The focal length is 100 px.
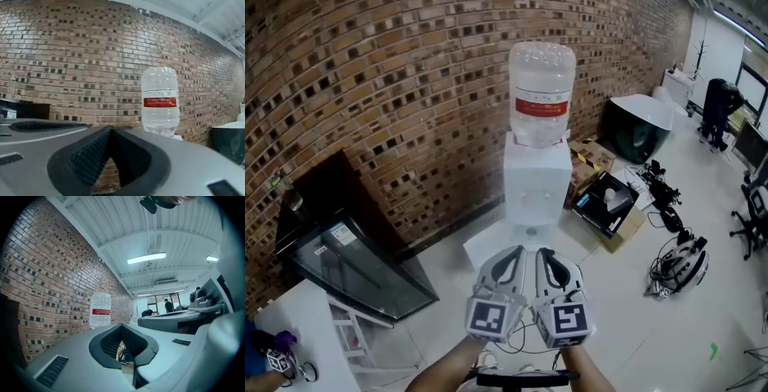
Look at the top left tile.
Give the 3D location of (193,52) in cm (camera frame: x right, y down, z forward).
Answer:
(119.6, -67.6, 140.4)

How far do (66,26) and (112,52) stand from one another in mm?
603

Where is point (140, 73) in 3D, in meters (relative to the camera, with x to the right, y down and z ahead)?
(0.203, -0.255, 1.066)

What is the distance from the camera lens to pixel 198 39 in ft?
4.945

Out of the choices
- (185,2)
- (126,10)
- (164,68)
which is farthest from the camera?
(185,2)

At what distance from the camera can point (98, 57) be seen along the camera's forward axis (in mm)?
927

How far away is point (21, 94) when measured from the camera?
69.2 centimetres

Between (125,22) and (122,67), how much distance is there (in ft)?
2.001

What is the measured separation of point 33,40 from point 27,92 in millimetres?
554

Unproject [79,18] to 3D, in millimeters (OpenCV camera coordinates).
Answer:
(-481, -883, 864)

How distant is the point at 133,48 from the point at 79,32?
0.623 meters

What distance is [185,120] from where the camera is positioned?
4.092ft

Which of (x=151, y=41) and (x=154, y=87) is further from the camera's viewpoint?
(x=151, y=41)

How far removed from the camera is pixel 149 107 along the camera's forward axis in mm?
600

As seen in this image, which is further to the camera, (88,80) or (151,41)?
(151,41)

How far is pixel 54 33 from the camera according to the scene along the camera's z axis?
0.779 m

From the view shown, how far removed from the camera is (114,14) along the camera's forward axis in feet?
3.281

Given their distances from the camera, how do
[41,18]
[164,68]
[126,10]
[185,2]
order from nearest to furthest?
1. [164,68]
2. [41,18]
3. [126,10]
4. [185,2]

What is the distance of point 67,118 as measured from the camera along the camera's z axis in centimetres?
83.4

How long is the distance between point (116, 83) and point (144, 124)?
1.619 ft

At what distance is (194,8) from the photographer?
1.386 meters

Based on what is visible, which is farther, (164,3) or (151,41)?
(164,3)

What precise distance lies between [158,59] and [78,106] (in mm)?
1013
